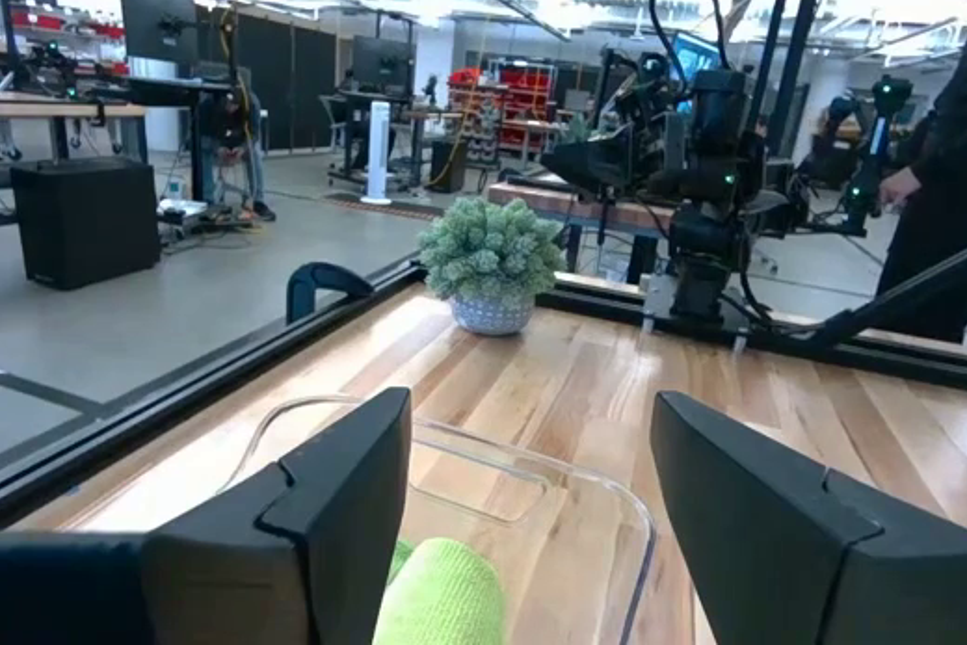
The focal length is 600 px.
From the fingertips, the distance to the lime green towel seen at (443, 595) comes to 16.7cm.
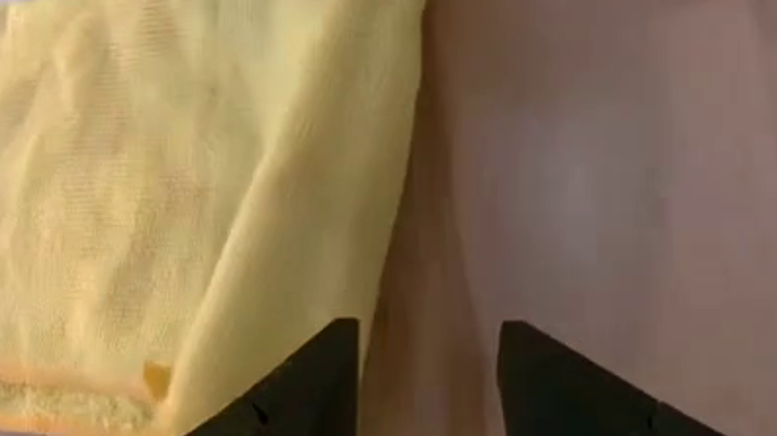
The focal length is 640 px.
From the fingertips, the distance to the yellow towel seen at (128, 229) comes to 11.8cm.
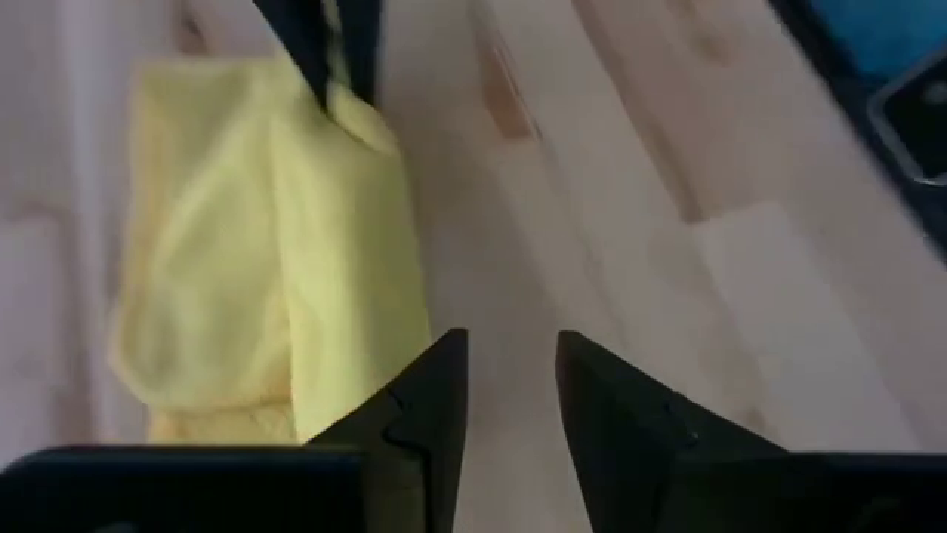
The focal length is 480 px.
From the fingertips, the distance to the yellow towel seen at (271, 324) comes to 9.1cm.
